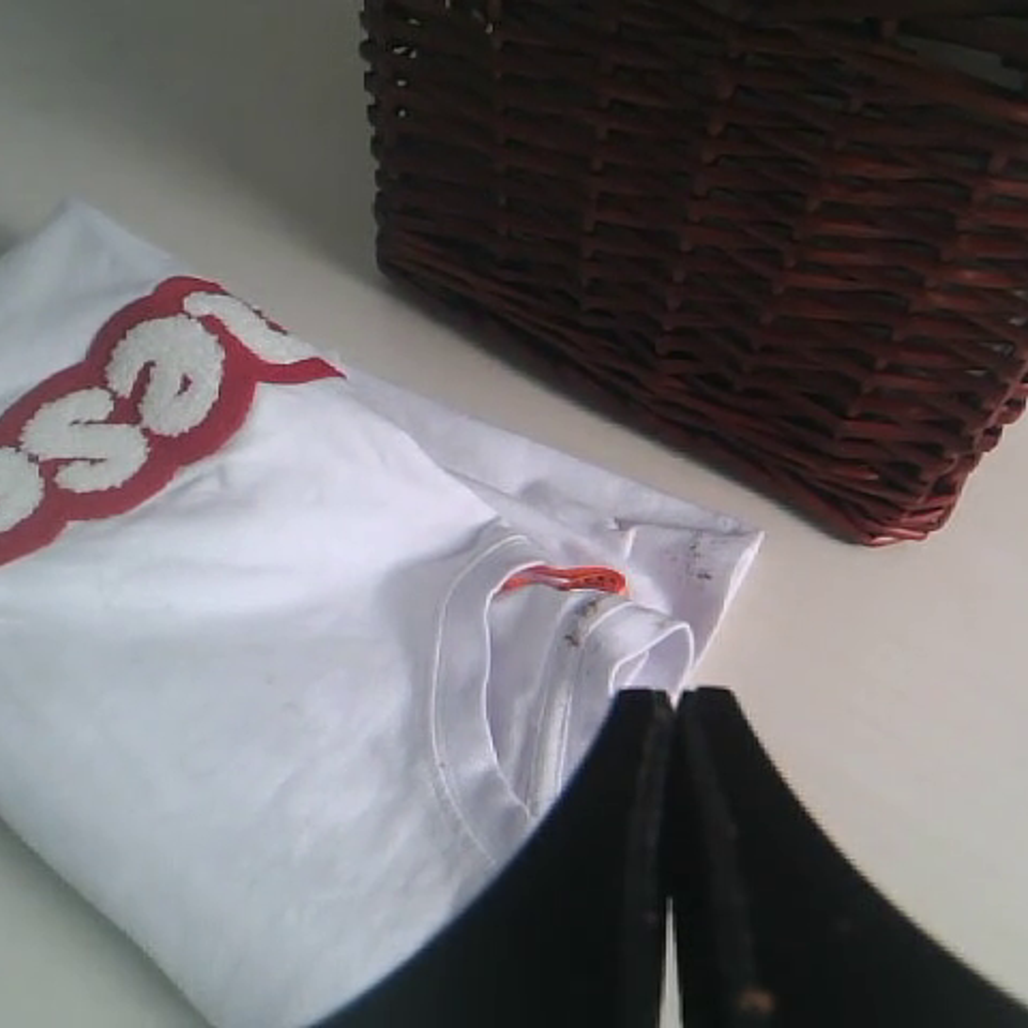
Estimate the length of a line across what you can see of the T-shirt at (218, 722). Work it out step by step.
Actual size ≈ 21.1 cm
Edges: (120, 926), (384, 383)
Apparent size = √((384 − 120)² + (926 − 383)²) = 604 px
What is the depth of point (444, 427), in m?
0.42
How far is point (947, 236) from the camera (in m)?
0.30
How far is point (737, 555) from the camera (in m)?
0.38
